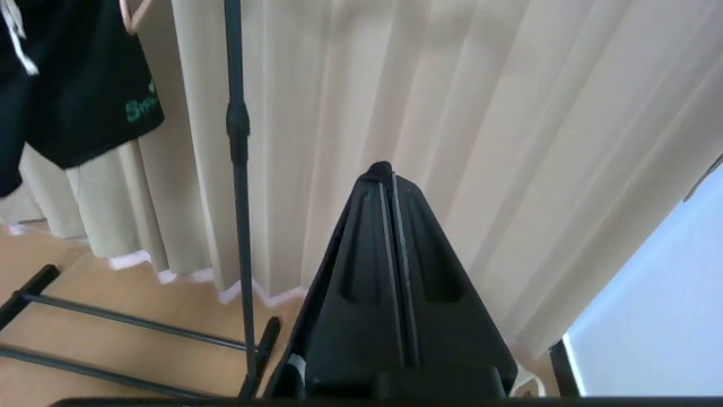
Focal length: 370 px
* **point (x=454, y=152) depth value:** 31.6 inches
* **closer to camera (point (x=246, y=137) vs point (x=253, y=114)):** point (x=246, y=137)
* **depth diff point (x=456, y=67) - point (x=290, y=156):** -7.8 inches
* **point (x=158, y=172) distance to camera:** 38.1 inches
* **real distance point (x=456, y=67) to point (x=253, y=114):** 17.7 inches
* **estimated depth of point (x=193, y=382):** 38.9 inches
